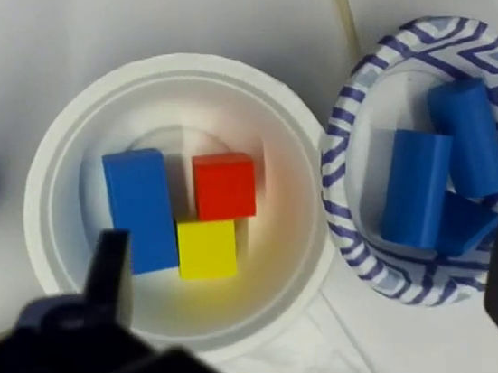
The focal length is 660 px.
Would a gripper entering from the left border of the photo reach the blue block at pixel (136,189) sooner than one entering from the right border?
Yes
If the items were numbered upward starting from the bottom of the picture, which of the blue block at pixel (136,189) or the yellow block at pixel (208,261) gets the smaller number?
The yellow block
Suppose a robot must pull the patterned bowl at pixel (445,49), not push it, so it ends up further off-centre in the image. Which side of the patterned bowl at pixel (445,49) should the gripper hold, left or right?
Right
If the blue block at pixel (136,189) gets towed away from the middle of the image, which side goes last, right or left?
Right
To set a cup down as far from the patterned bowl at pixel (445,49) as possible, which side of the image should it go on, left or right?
Left
